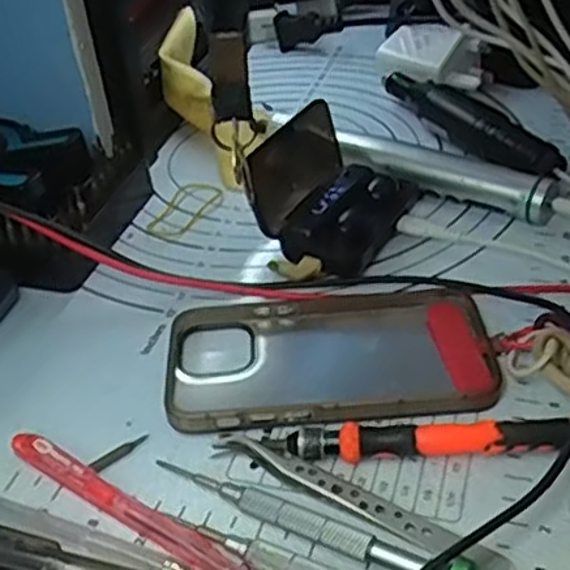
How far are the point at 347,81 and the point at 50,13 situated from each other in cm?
21.6

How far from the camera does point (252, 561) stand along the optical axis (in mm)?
266

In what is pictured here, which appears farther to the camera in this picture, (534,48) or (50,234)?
(534,48)

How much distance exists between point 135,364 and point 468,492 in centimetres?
15.4

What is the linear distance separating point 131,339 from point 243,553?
13.3 cm

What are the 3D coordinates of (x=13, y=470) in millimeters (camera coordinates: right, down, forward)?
(-105, 72, 311)

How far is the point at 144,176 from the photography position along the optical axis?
47.1 centimetres

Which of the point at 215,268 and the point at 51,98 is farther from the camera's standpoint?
the point at 51,98

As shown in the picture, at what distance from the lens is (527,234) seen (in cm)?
41.3

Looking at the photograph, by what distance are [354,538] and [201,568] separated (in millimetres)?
52

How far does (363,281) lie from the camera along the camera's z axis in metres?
0.380

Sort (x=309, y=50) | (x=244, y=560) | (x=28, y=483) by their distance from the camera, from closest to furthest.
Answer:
1. (x=244, y=560)
2. (x=28, y=483)
3. (x=309, y=50)

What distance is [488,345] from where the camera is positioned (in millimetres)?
340

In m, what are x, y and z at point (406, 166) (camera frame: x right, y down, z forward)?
(0.065, -0.064, 0.440)

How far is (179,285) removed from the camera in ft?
1.301

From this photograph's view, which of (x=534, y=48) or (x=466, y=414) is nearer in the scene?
(x=466, y=414)

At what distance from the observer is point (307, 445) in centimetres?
29.6

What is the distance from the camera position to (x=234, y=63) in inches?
7.82

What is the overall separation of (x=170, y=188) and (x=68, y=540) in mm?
240

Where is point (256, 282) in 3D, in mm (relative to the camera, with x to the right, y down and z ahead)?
(-14, -1, 391)

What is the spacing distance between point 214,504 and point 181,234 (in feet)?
0.596

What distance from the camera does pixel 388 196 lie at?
0.413 metres

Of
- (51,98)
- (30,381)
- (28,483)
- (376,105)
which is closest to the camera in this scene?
(28,483)
